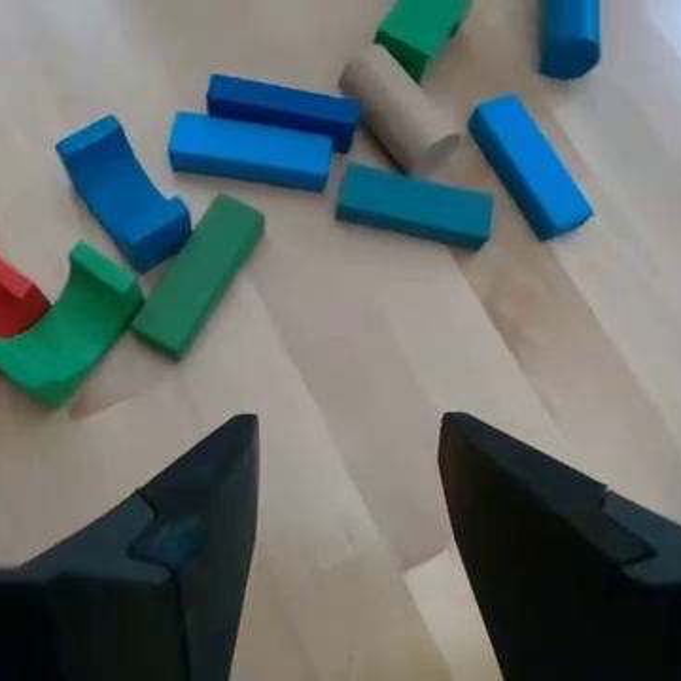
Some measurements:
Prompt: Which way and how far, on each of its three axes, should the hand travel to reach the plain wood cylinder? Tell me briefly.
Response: Move 3.8 cm to the right, 5.7 cm up and 21.6 cm forward.

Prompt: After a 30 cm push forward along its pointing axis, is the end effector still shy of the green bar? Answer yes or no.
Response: No.

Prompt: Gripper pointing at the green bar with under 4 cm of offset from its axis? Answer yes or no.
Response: No.

